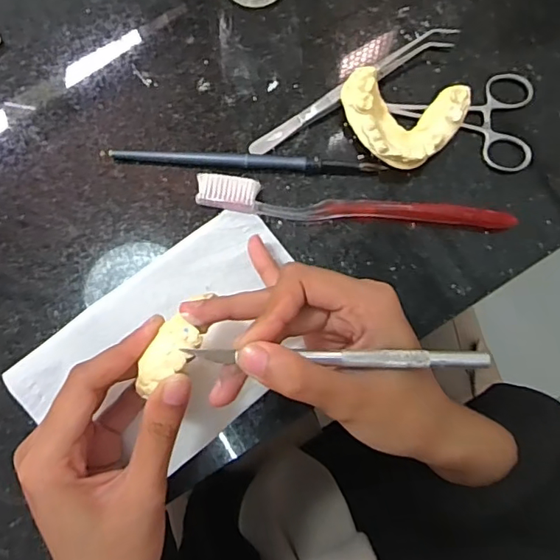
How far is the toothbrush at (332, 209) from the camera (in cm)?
31.8
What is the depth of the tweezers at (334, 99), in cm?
33.2
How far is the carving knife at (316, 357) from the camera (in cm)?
24.2
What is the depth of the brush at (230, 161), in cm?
32.6
